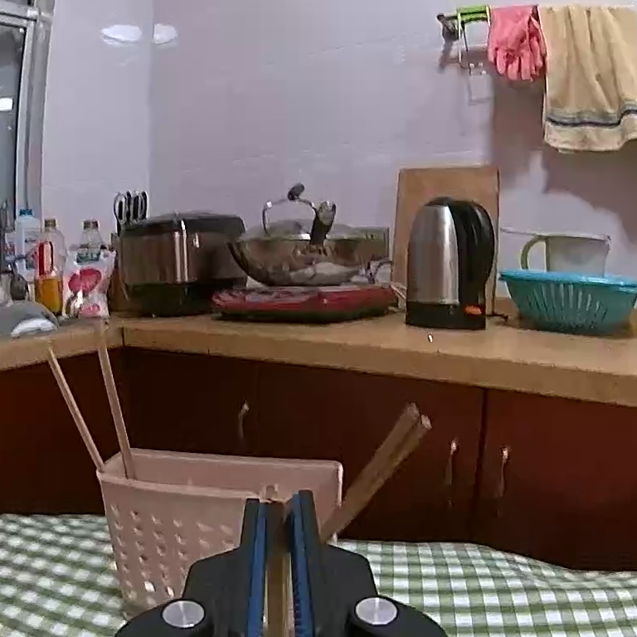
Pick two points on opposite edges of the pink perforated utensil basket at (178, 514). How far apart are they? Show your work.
Physical size ≈ 19.5 cm
Edges: (110, 538), (342, 472)
Size in pixels = sqrt((342 - 110)^2 + (538 - 472)^2) = 241 px
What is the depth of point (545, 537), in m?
0.605
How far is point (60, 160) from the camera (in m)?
1.403
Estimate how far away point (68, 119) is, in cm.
139.2
